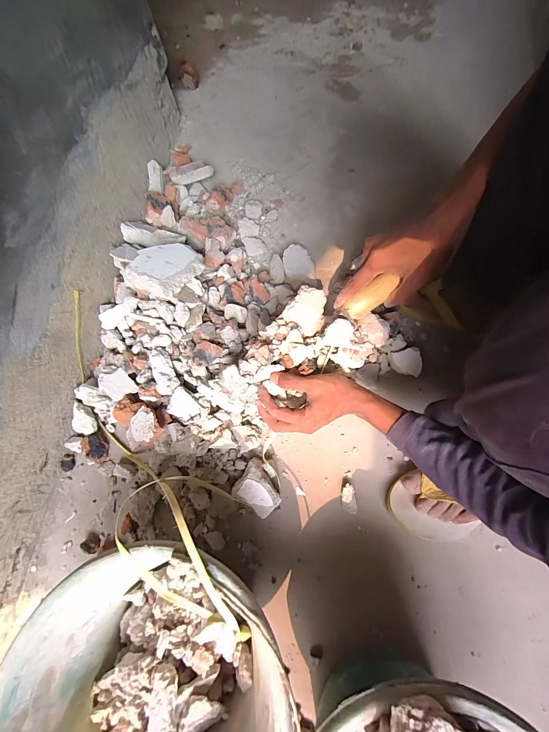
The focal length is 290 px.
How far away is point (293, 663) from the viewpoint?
1.270ft

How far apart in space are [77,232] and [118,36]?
1.051 feet

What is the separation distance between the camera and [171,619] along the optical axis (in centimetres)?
35.3

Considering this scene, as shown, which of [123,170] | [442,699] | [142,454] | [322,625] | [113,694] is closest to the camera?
[442,699]

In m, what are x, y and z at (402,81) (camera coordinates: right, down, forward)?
(0.309, -0.684, 0.686)

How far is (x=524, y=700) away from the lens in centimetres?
35.5

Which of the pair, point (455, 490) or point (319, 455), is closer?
point (455, 490)

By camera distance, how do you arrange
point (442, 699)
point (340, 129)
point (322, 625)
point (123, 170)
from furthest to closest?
point (340, 129) > point (123, 170) > point (322, 625) > point (442, 699)

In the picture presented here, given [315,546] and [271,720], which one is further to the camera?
[315,546]

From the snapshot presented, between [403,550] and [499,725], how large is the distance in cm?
19.2

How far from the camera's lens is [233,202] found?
1.983ft

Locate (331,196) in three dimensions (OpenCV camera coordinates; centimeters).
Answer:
(12.1, -36.2, 60.9)

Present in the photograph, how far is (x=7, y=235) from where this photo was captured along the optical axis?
1.151ft

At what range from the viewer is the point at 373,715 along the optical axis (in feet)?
0.774

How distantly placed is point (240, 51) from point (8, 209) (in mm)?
778

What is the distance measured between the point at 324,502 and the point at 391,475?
112 mm

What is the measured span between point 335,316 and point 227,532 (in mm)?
358

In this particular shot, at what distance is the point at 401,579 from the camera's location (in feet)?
1.332

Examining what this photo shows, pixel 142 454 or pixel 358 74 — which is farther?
pixel 358 74

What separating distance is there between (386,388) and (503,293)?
0.228m

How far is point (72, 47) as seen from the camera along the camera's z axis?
1.270 ft

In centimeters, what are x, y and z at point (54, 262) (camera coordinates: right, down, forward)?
(-32.4, -15.3, 42.1)

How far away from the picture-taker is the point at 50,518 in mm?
462
